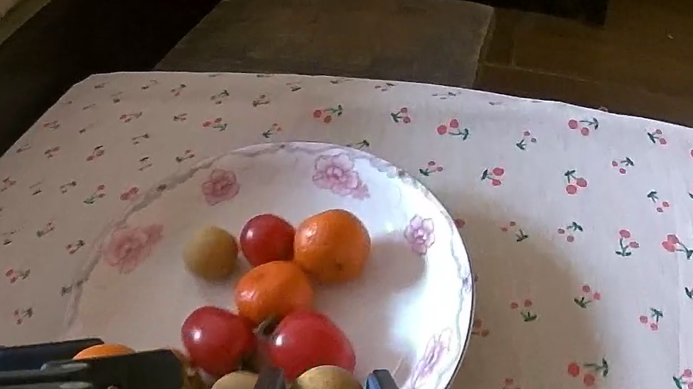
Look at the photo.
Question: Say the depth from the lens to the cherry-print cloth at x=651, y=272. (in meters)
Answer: Approximately 0.227 meters.

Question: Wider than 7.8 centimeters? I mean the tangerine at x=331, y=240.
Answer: Nope.

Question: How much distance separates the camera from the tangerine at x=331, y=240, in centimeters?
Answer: Approximately 23.3 centimeters.

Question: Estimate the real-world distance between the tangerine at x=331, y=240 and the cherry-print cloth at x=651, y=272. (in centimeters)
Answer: Approximately 15.9 centimeters.

